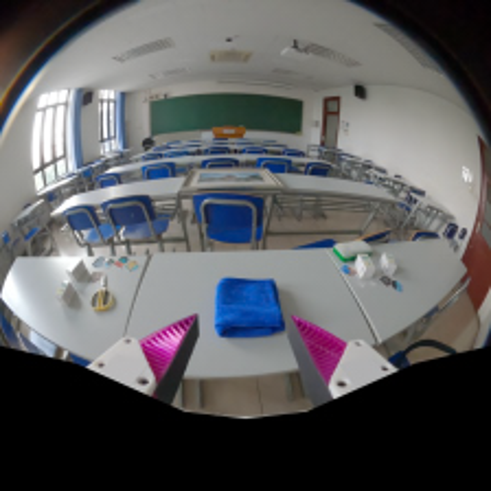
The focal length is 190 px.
Looking at the image, the green chalkboard at (204,110) is positioned relative to the blue towel at (242,307) in this vertical direction: up.
Along the camera's depth axis, the green chalkboard at (204,110) relative to the blue towel at (242,307) is farther.
